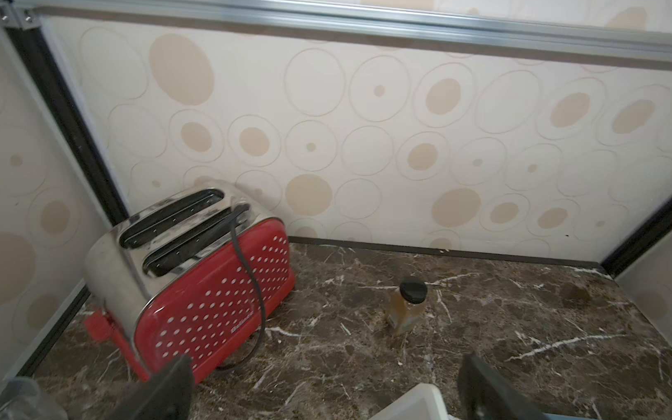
- Say the depth of point (369, 288). (in cm) Format: JSON
- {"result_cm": 57.0}
- For this image, determine the depth of point (131, 34). (in cm) Format: JSON
- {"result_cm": 42.4}
- Farther one, point (105, 319) or point (143, 112)? Format: JSON
- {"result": "point (143, 112)"}
- please estimate depth for point (52, 97)
(in cm) Format: JSON
- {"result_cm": 44.7}
- is point (7, 369) closer than 20 cm to the camera
Format: JSON
- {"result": false}
- Find the distance between point (471, 85) and the camera. (in cm) Format: JSON
- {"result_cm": 48.4}
- Now find how far point (471, 85) is from point (52, 97). (in cm) Format: JSON
- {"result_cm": 70.6}
- Straight-line distance, point (131, 34) to point (7, 369), in cm? Format: JSON
- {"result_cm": 53.8}
